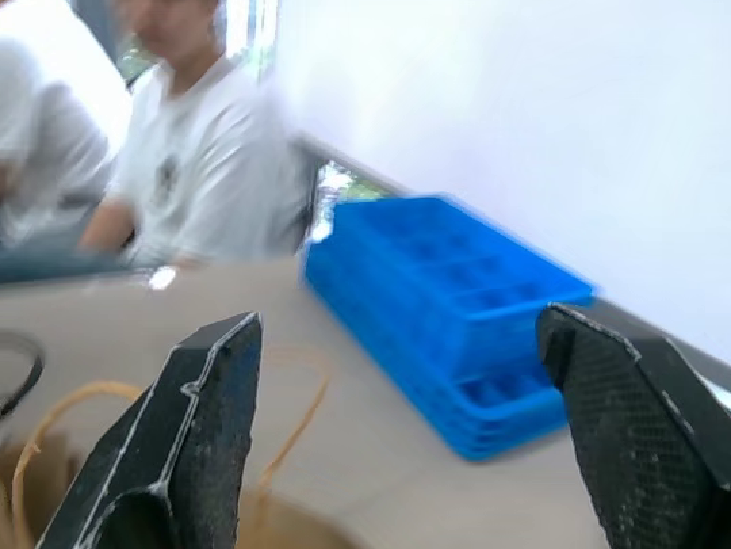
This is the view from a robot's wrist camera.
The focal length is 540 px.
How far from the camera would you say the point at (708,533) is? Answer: 0.061 m.
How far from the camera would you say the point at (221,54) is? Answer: 0.954 m.
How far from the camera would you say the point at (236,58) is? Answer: 0.962 m.
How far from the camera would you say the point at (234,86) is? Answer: 0.925 m.
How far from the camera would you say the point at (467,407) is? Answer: 0.474 m.
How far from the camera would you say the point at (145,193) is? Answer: 1.048 m.
